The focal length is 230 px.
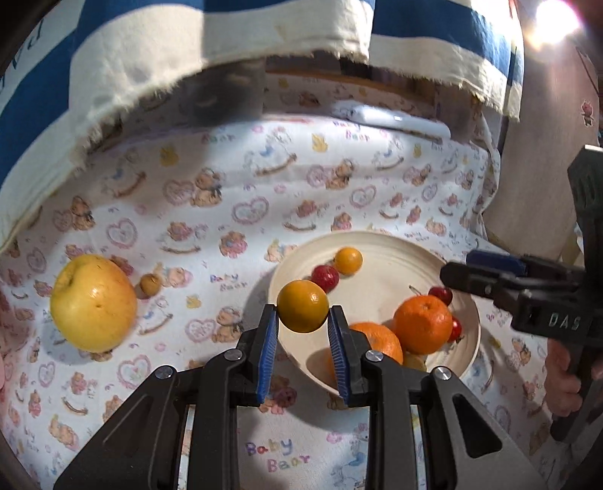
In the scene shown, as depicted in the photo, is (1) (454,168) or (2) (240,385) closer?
(2) (240,385)

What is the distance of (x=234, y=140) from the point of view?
170 millimetres

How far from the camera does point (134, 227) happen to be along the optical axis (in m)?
0.174

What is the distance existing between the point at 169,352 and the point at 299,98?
0.325 metres

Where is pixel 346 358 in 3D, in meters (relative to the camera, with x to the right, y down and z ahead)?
(0.017, 0.039, 0.076)

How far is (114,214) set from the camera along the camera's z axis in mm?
158

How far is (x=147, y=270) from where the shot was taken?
20.7 cm

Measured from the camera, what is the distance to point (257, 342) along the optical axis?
0.084 meters

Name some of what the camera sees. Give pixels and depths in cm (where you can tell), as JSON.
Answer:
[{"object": "cream plate", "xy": [380, 245], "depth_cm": 25.7}, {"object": "small brown fruit", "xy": [150, 284], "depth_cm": 19.4}, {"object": "yellow apple", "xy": [93, 303]}, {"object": "small orange fruit", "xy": [303, 306], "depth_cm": 11.1}]

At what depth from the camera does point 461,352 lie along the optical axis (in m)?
0.146

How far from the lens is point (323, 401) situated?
0.137 meters

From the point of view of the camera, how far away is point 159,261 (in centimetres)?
20.8

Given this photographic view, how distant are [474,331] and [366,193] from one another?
19.0 cm

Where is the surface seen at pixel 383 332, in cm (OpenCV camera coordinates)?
(5.4, 5.2, 13.6)

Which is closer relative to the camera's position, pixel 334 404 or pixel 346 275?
pixel 334 404

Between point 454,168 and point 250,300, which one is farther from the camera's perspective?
point 454,168

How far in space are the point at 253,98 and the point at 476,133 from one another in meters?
0.414

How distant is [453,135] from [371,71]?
0.293 metres
